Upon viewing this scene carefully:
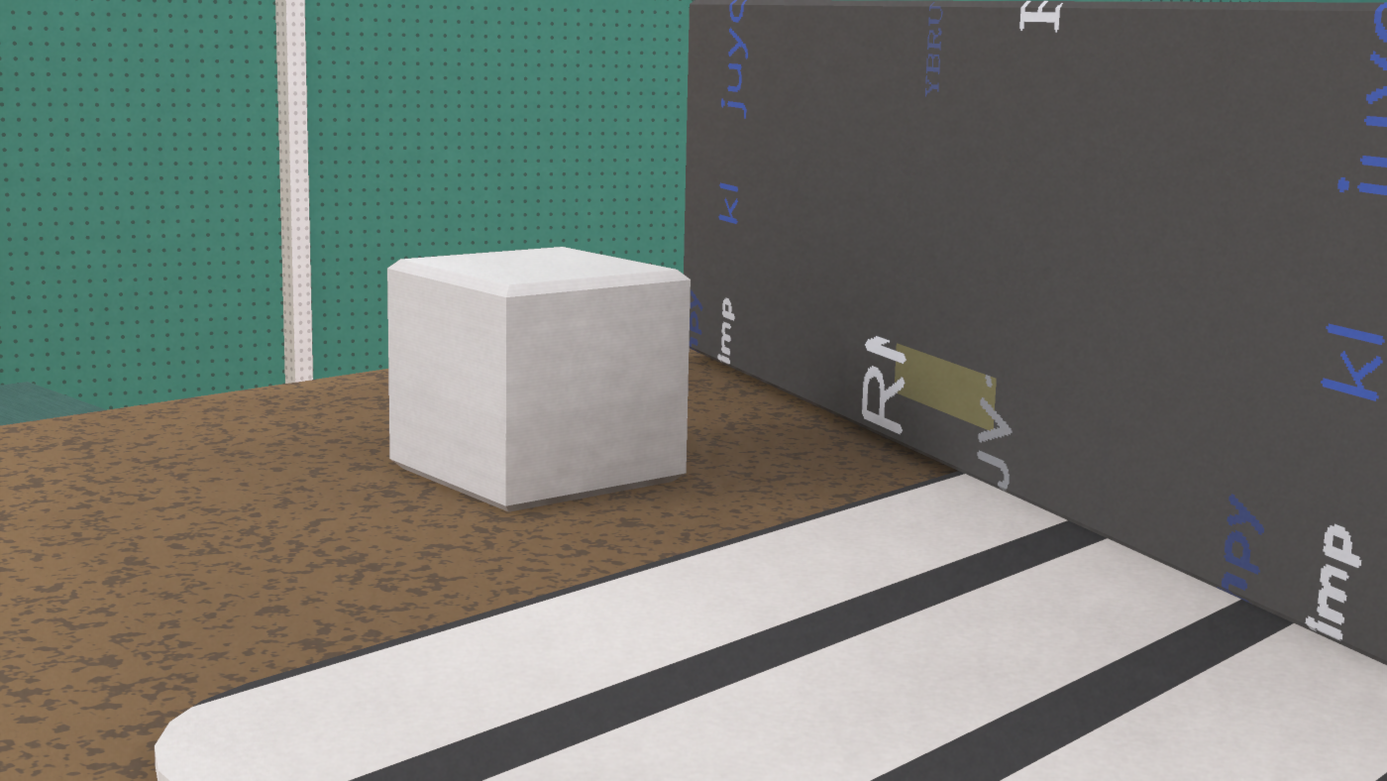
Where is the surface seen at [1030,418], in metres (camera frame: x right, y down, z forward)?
(0.042, 0.004, 0.220)

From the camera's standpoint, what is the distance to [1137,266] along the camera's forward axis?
0.652 ft

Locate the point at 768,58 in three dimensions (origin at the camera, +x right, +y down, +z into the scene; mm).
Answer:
(12, -53, 282)

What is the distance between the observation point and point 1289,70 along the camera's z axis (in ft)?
0.574

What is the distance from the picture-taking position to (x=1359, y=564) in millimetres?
170

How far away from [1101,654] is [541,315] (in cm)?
8.1

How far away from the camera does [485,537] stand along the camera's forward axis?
0.209 m

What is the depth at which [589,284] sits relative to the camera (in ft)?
0.723

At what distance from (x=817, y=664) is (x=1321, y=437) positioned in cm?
5.5

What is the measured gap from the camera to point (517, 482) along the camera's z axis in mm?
218

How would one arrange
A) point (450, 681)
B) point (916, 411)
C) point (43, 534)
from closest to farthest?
point (450, 681)
point (43, 534)
point (916, 411)

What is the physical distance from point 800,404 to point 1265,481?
0.111 m

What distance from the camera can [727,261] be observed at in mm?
301

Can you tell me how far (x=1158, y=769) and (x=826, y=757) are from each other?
0.027m

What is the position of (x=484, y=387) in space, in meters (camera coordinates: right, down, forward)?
(-0.026, 0.000, 0.218)

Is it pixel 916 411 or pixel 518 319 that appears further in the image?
pixel 916 411

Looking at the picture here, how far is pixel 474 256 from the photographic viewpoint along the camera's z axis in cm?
23.8

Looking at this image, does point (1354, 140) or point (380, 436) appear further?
point (380, 436)

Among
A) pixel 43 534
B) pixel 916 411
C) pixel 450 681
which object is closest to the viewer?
pixel 450 681

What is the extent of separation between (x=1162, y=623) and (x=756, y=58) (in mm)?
137

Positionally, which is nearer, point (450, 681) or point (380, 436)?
point (450, 681)

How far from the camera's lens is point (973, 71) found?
22.7cm

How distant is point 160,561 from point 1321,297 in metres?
0.126
